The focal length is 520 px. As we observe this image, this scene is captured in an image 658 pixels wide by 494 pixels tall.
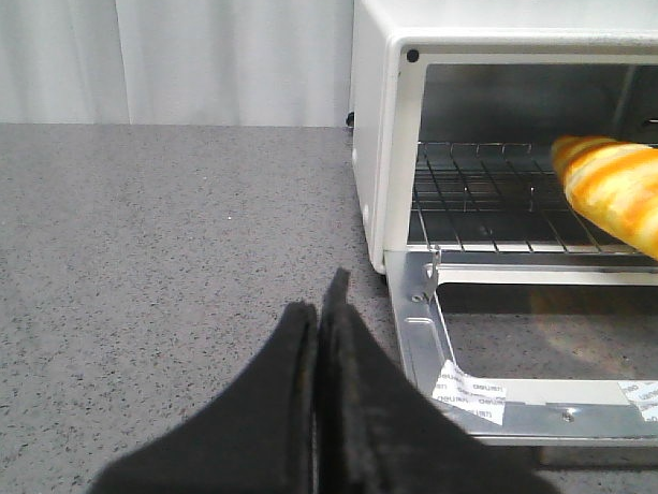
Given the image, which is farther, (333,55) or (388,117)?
(333,55)

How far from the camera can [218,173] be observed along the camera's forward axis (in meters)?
0.618

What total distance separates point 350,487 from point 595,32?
0.332 metres

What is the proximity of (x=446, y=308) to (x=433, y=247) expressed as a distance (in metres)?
0.048

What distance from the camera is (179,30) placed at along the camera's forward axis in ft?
2.227

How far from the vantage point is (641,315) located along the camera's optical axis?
407 millimetres

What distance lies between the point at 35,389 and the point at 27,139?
0.477 m

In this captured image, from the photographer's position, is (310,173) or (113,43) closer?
(310,173)

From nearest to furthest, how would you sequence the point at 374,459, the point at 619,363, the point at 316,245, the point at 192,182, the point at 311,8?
the point at 374,459 < the point at 619,363 < the point at 316,245 < the point at 192,182 < the point at 311,8

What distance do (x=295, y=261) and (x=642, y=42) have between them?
29.7 cm

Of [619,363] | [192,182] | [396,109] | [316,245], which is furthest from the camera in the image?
[192,182]

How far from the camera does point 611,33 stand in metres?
0.313

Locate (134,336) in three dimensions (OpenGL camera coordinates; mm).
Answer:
(-139, -64, -381)

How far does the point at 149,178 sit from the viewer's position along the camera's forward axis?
0.601 meters

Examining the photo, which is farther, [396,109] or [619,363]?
[619,363]

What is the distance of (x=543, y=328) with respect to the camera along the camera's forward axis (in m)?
0.393

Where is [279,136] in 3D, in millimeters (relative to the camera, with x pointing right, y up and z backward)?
(-69, 153, -723)

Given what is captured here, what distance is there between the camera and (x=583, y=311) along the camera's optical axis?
1.339ft

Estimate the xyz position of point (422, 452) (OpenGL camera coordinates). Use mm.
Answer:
(11, -25, -65)

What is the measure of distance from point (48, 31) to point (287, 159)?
1.170ft

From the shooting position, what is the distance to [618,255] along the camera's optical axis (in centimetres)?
40.8

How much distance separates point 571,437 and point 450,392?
0.204ft

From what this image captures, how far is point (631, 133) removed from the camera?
0.538m
